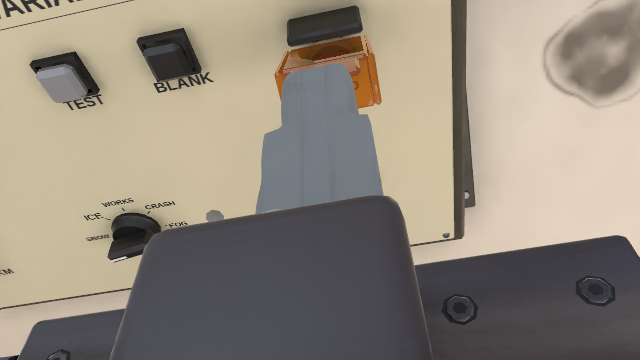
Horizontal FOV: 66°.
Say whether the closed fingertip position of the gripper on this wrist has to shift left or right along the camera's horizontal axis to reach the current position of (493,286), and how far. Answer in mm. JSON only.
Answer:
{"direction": "right", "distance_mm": 23}

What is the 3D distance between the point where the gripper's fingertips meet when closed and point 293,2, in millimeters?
130

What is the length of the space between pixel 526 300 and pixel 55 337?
72 millimetres

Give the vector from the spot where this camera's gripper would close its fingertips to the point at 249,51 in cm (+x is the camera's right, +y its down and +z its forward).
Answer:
(-4.2, -5.0, 12.7)

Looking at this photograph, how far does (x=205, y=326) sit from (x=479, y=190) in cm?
42.6

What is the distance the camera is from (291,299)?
0.157 feet

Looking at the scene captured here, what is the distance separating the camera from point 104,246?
408 mm

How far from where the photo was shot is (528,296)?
67mm

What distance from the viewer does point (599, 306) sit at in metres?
0.064

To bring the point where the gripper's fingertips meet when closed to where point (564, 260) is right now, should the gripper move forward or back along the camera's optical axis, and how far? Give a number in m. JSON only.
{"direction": "back", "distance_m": 0.087}

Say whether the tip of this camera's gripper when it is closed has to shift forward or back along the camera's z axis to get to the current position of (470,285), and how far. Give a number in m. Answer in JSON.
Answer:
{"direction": "back", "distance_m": 0.087}

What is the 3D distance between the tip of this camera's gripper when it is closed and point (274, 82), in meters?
0.150

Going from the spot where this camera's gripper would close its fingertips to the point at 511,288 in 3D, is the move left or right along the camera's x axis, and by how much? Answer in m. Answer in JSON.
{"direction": "right", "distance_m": 0.025}

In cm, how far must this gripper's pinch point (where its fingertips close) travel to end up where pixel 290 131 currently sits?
3.6

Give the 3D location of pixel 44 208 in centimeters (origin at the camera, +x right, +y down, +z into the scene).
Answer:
(-20.9, 2.2, 37.2)

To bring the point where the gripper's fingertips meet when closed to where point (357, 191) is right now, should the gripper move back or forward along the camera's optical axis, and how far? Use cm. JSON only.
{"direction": "back", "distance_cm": 5.4}

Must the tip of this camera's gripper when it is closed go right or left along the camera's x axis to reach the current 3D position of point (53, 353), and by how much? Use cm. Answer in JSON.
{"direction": "left", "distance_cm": 4.3}

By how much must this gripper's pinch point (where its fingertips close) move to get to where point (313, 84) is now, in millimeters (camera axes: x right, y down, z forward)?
(-3, -3, -17)

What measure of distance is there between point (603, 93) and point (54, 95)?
404 millimetres

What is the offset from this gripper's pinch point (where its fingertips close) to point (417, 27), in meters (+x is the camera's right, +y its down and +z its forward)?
(0.054, -0.062, 0.121)
